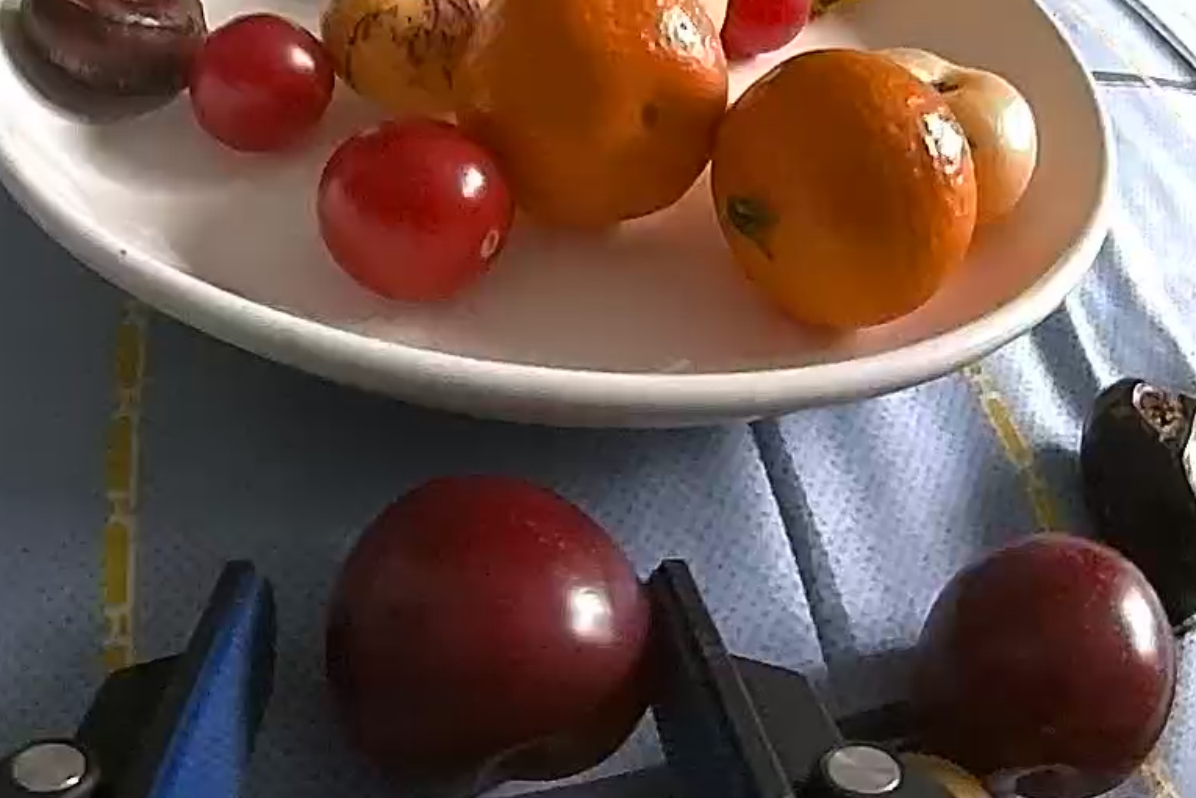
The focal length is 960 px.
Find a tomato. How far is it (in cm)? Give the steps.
Location: (416, 212)
Opposite edges: (345, 140), (479, 274)
Apparent span = √((479 - 345)² + (274 - 140)²) = 190 px
Actual span ≈ 3.0 cm
Depth = focal length × actual span / apparent span = 960 × 3.0 / 190 = 15.2 cm
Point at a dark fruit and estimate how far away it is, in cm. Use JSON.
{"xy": [1171, 479], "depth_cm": 13.2}
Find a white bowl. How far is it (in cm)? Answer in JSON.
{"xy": [641, 324], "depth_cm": 16.2}
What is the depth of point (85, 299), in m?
0.173
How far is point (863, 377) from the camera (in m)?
0.120
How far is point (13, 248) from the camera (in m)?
0.181
